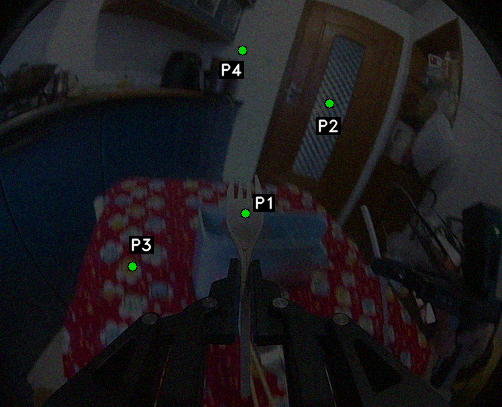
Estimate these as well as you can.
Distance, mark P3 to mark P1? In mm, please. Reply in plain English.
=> Roughly 221 mm in a straight line.
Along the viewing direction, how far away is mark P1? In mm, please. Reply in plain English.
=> 128 mm from the camera.
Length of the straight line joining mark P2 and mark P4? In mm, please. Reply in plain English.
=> Estimated: 849 mm.
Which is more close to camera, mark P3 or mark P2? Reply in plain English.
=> Looks like mark P3.
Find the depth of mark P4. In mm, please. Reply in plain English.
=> It's 1186 mm away.
